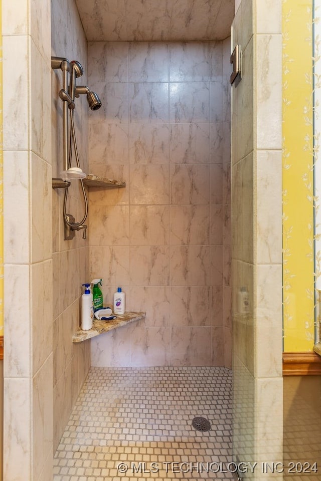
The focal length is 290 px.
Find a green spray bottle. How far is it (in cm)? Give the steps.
Location: (97, 294)
Edges: (96, 279), (98, 309)
Span in pixels = √((98 - 96)² + (309 - 279)²) = 30 px
Real span ≈ 18.9 cm
Depth = focal length · real span / span in pixels = 290 · 18.9 / 30 = 182.7 cm
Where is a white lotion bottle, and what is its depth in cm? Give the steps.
Location: (87, 308)
Edges: (87, 284), (87, 330)
Span in pixels = 330 - 284 = 46 px
Real span ≈ 25.2 cm
Depth = focal length · real span / span in pixels = 290 · 25.2 / 46 = 158.9 cm
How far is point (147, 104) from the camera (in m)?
1.857
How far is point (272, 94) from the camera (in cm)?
89.1
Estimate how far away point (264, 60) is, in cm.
89.1
